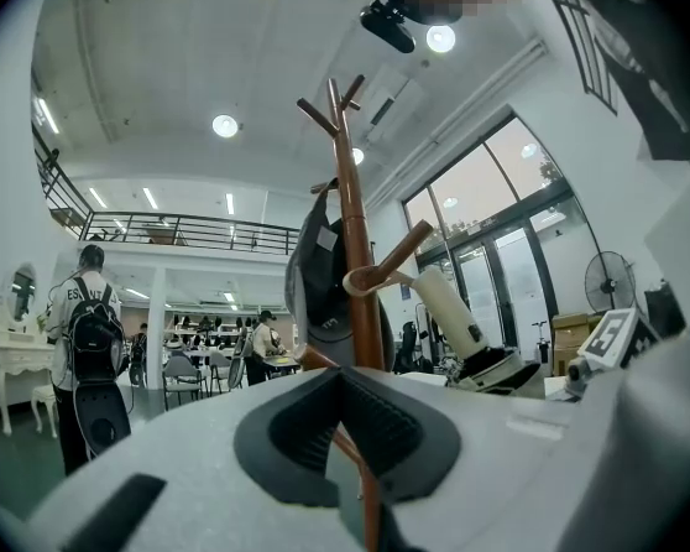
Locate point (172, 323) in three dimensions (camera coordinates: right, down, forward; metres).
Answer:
(-3.573, 0.992, 2.916)

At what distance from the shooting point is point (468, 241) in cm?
347.4

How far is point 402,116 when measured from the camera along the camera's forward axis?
10.097 feet

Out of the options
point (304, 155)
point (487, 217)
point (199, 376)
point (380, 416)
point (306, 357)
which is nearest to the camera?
point (380, 416)

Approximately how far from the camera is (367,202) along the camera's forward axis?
195.77 inches

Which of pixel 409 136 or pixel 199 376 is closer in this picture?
pixel 199 376

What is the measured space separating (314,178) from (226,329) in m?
4.249

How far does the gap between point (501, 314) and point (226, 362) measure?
4781 millimetres

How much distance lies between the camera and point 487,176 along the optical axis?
299.2cm

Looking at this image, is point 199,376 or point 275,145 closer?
point 199,376

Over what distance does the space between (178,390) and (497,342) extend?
499.9 cm

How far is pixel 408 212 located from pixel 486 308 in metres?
2.939

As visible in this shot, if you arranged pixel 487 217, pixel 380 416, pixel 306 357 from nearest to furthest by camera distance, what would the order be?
pixel 380 416 < pixel 306 357 < pixel 487 217

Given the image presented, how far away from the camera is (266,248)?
383.2 cm

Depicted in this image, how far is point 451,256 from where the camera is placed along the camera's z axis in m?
3.694

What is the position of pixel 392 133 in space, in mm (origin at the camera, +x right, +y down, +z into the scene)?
(1101, -3176, 3547)

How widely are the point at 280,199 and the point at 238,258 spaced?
208.7cm

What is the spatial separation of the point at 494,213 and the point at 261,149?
5163mm

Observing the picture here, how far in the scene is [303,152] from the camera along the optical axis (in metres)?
4.064

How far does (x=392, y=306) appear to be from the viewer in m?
4.450

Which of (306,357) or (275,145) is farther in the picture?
(275,145)

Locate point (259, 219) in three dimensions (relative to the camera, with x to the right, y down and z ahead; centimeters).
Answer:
(-222.4, -148.6, 446.5)

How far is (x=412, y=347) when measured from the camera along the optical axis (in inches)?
111.24
